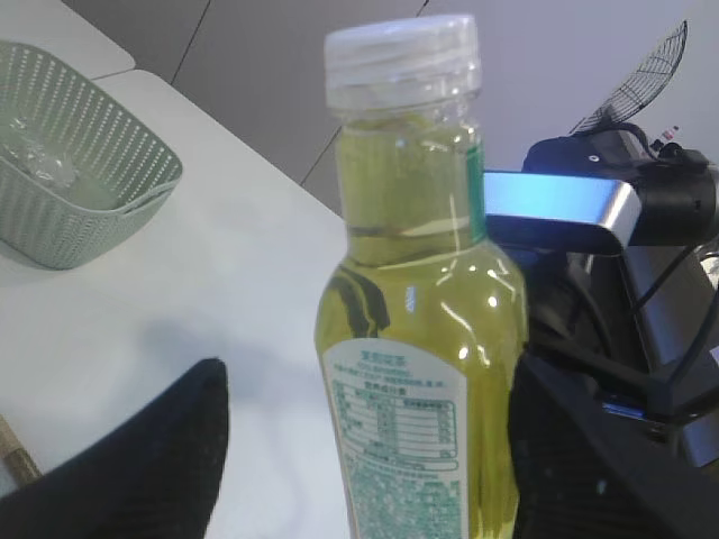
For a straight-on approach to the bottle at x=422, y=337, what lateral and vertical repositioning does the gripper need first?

In the wrist camera view, aligning the jaws with the bottle at x=422, y=337 takes a move of 0.5 inches to the right and 0.4 inches up.

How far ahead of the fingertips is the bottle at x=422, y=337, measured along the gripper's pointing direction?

The approach-axis offset between the TCP and the bottle at x=422, y=337 is 0.3 inches.

